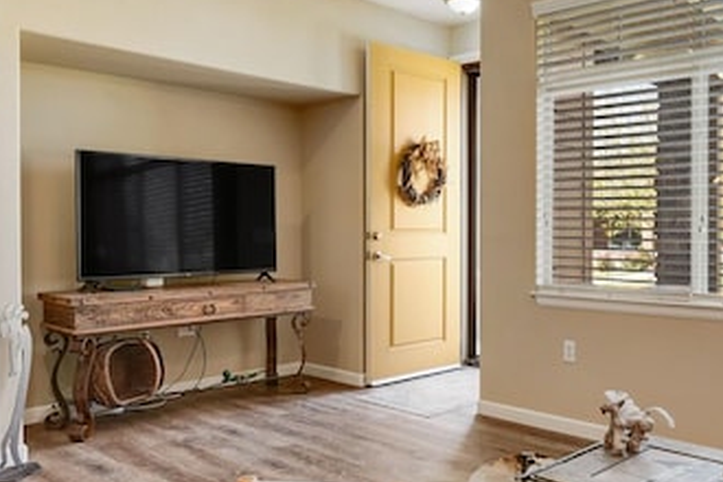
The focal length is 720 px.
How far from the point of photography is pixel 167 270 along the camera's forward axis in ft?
14.8

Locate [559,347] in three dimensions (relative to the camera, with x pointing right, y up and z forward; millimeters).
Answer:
(1082, -578, 3832)

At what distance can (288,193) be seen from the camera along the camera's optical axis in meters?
5.50

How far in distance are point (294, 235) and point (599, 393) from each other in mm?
2702

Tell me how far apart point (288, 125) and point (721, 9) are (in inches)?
127

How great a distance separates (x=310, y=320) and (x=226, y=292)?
104cm

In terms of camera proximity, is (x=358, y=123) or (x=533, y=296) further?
(x=358, y=123)

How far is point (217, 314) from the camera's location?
4.49 metres

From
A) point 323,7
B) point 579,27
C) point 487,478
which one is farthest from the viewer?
point 323,7

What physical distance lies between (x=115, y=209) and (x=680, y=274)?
3084mm

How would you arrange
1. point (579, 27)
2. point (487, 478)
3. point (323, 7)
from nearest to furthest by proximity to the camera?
point (487, 478) → point (579, 27) → point (323, 7)

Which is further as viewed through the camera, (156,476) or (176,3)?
(176,3)

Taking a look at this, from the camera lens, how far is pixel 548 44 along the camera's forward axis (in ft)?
12.6

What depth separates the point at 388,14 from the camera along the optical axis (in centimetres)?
525

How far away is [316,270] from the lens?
5.46 metres

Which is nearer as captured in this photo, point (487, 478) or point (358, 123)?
point (487, 478)

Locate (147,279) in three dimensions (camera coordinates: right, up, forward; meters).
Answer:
(-1.23, -0.22, 4.48)

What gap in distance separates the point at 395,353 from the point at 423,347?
0.29 meters

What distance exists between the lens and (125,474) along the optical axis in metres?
3.43

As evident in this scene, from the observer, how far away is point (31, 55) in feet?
13.7

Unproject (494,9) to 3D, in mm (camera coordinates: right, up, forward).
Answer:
(779, 1349, 4128)

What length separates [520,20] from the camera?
13.1 feet

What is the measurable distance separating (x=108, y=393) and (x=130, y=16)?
201 cm
